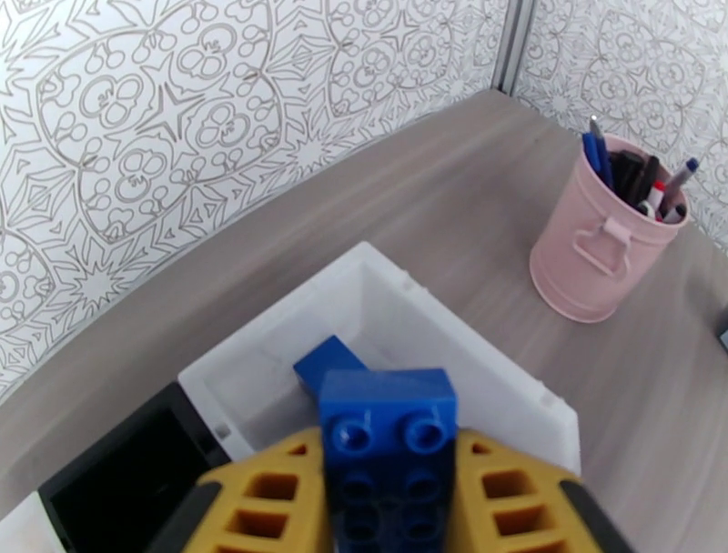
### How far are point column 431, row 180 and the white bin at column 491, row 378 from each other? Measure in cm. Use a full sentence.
The direct distance between point column 431, row 180 and the white bin at column 491, row 378 works out to 23.1 centimeters.

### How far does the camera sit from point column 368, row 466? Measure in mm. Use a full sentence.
In camera coordinates, point column 368, row 466 has a depth of 76 millimeters.

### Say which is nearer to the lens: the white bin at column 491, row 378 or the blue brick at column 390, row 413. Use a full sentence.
In this photo, of the white bin at column 491, row 378 and the blue brick at column 390, row 413, the one closer to the camera is the blue brick.

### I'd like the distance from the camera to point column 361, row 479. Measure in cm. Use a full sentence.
In this image, the depth of point column 361, row 479 is roughly 7.4 centimeters.

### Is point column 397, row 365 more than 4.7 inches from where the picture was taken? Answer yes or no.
Yes

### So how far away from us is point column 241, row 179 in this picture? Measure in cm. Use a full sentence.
The camera sees point column 241, row 179 at a depth of 32.3 centimeters.

